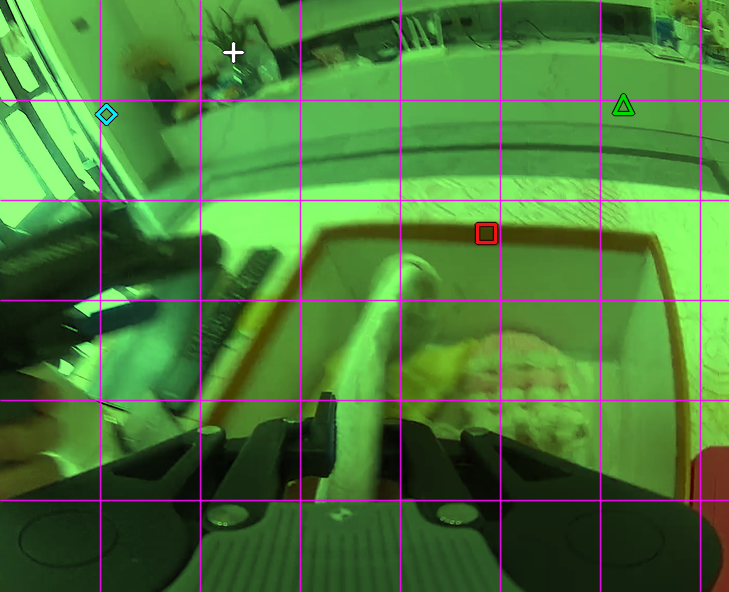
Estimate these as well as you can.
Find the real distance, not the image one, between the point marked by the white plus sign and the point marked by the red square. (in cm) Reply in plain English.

Roughly 185.6 centimeters in a straight line.

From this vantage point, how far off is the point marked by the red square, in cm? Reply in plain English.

20.2 centimeters or so.

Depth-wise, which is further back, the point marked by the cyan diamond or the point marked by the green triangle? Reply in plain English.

The point marked by the cyan diamond is further.

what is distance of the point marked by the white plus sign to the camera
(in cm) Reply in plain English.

About 151.1 centimeters.

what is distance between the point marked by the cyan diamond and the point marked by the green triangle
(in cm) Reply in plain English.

Roughly 255.2 centimeters.

